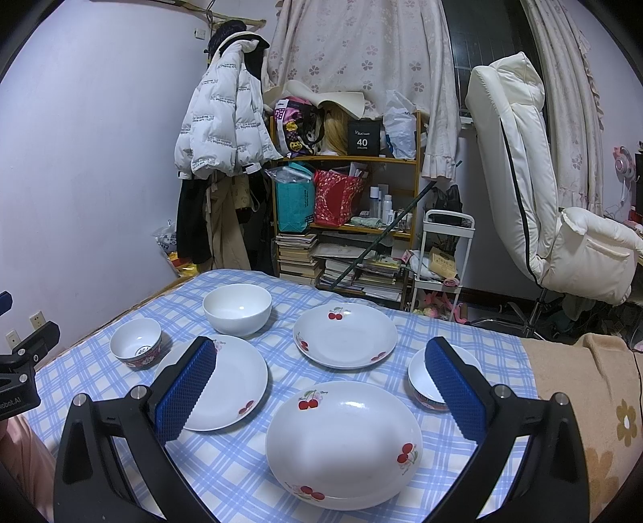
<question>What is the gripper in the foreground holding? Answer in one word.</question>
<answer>Nothing</answer>
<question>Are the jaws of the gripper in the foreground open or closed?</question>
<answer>The jaws are open, with a wide gap between them.</answer>
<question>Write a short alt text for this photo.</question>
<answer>Robot grippers reach over white plates and bowls with cherry designs on a checked cloth in a cluttered room.</answer>
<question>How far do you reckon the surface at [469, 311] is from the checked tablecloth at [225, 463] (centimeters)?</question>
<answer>133.3 centimetres</answer>
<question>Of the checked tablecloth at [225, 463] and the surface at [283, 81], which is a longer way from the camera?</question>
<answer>the surface at [283, 81]</answer>
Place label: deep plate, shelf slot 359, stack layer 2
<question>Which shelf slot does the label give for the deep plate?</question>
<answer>Shelf slot 359</answer>
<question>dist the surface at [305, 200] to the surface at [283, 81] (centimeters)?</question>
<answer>79.1 centimetres</answer>
